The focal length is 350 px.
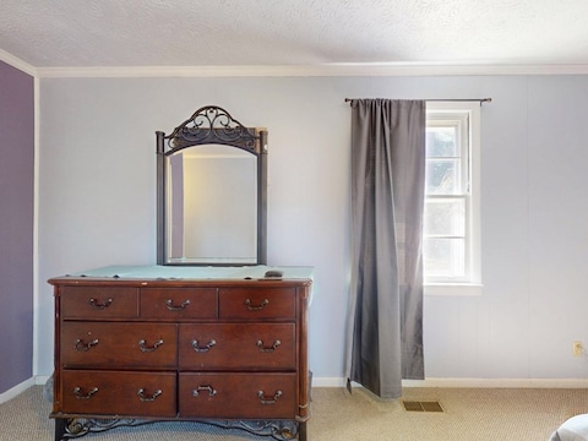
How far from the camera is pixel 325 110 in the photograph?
2561mm

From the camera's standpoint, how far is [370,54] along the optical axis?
7.64 feet

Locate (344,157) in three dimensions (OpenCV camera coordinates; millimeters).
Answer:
(386, -469, 2549)

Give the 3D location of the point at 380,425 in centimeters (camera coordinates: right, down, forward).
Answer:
(53, 125, 207)

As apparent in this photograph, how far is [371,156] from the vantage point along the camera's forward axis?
245 centimetres

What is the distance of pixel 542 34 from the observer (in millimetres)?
1993

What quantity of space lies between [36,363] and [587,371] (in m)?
4.10

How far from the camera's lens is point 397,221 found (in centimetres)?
243

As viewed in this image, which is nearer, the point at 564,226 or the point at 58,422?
the point at 58,422

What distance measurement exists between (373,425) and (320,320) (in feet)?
2.51

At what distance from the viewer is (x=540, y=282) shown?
243cm

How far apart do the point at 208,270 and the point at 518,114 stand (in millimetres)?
2485

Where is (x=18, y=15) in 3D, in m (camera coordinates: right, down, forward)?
(-1.52, -1.14, 2.06)

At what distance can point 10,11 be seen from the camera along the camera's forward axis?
2.02 meters

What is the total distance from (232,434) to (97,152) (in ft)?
7.15

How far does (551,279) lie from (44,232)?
3806mm

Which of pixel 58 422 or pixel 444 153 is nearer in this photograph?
pixel 58 422

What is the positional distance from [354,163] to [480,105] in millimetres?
1043

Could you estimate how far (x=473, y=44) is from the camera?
2149 mm

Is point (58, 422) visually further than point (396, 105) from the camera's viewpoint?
No

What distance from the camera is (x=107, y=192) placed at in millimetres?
2719
